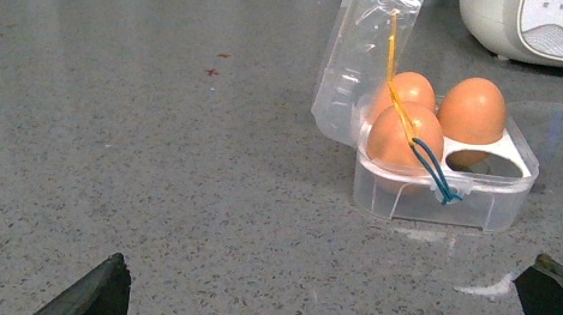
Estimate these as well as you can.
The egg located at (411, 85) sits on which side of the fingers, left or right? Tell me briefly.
Going by the photo, right.

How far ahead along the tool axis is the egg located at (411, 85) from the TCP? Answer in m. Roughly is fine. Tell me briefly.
Estimated 0.20 m.

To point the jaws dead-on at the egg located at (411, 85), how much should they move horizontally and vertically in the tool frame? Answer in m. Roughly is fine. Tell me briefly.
Go 0.07 m right and 0.03 m down.

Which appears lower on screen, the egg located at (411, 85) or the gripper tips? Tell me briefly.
In the shot, the gripper tips appear lower than the egg located at (411, 85).

